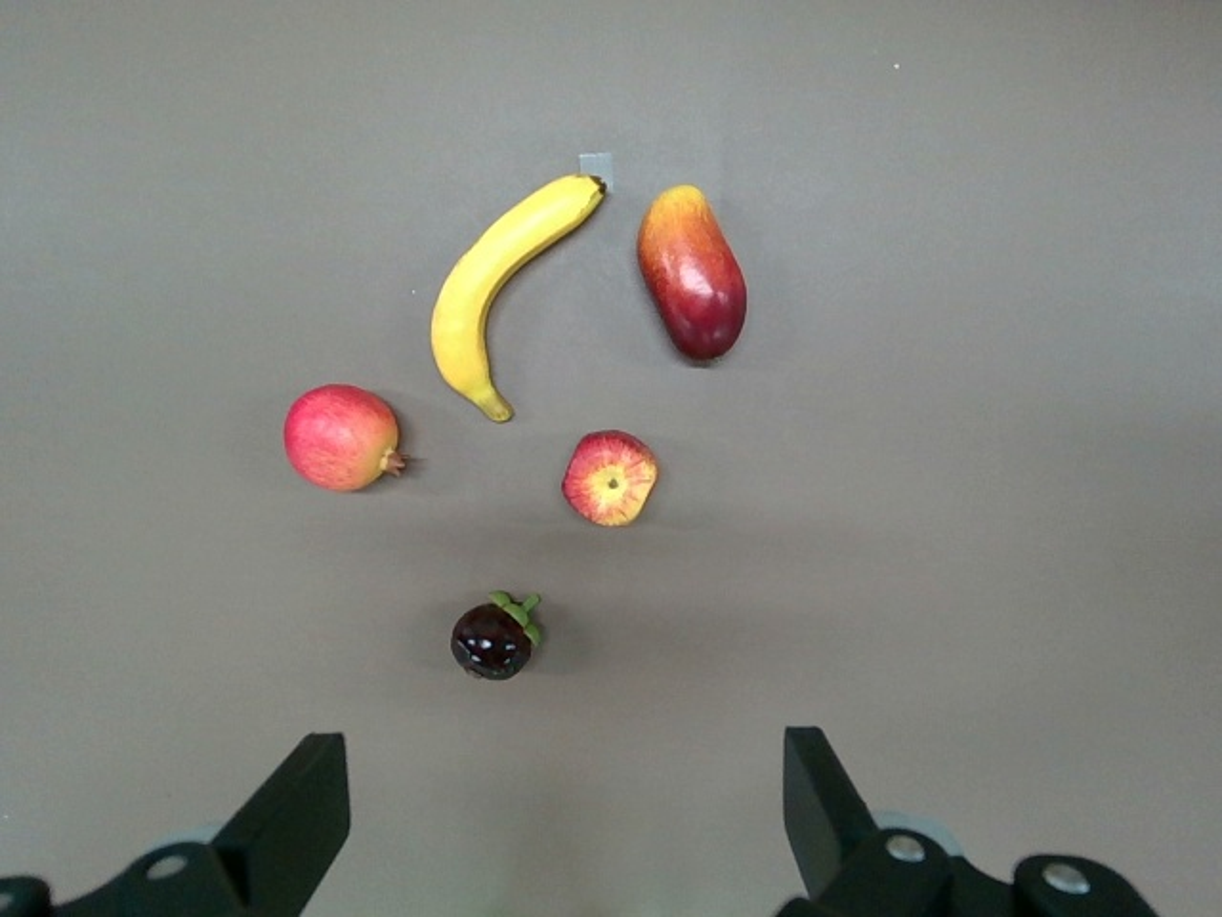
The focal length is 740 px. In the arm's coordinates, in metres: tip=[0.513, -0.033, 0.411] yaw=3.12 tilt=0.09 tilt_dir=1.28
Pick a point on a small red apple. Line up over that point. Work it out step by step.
Small red apple: at (613, 467)
Spot straight below the gripper: (614, 467)
Gap right in the image ≈ -0.001 m
Gap up in the image ≈ 0.000 m
Image right, in the arm's axes = (cos(yaw), sin(yaw)) = (cos(3.12), sin(3.12)) = (-1.000, 0.022)
Image up, in the arm's axes = (-sin(yaw), cos(yaw)) = (-0.022, -1.000)
Move = gap right * image right + gap up * image up = -0.001 * (-1.000, 0.022) + 0.000 * (-0.022, -1.000) = (0.001, 0.000) m
New position = tip + move = (0.513, -0.033) + (0.001, 0.000) = (0.514, -0.033) m
Distance to move = sqrt(0.001^2 + 0.000^2) = 0.001 m
Lined up to begin with (within 0.02 m)? 0.001 < 0.02, so yes
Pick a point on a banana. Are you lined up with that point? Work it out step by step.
Banana: at (558, 209)
Spot straight below the gripper: (614, 467)
Gap right in the image ≈ -0.037 m
Gap up in the image ≈ 0.178 m
Image right, in the arm's axes = (cos(yaw), sin(yaw)) = (cos(3.12), sin(3.12)) = (-1.000, 0.022)
Image up, in the arm's axes = (-sin(yaw), cos(yaw)) = (-0.022, -1.000)
Move = gap right * image right + gap up * image up = -0.037 * (-1.000, 0.022) + 0.178 * (-0.022, -1.000) = (0.033, -0.179) m
New position = tip + move = (0.513, -0.033) + (0.033, -0.179) = (0.546, -0.212) m
Distance to move = sqrt(0.033^2 + (-0.179)^2) = 0.182 m
Lined up (within 0.02 m)? 0.182 >= 0.02, so no
